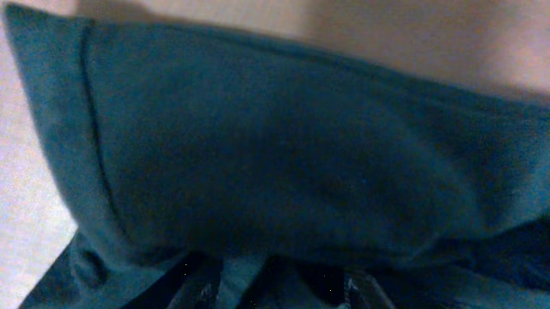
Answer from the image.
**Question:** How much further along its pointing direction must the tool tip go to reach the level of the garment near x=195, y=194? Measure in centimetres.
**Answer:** 0.6 centimetres

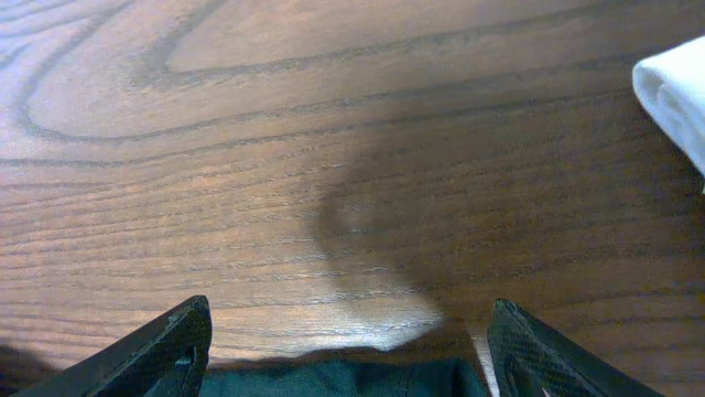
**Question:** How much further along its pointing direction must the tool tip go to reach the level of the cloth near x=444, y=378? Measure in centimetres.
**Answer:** 0.7 centimetres

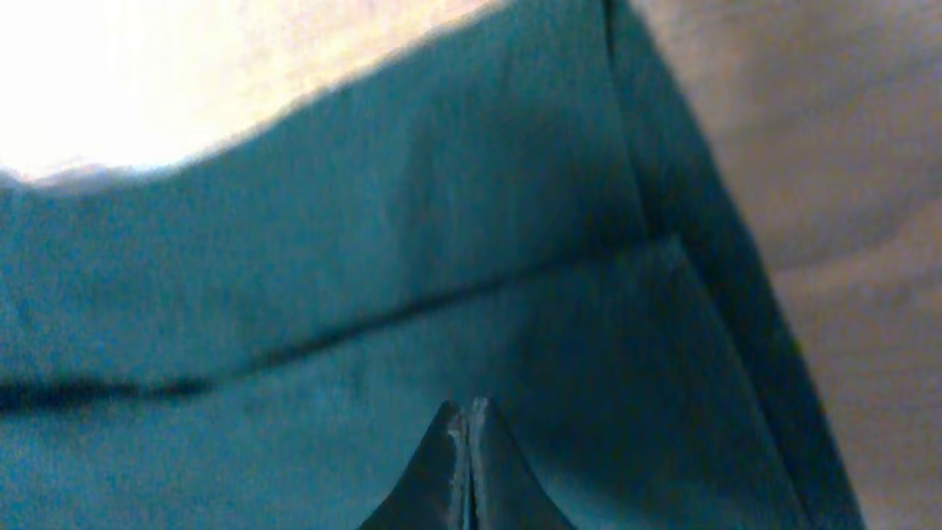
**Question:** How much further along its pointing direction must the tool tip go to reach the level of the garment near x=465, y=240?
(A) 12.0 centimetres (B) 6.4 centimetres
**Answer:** B

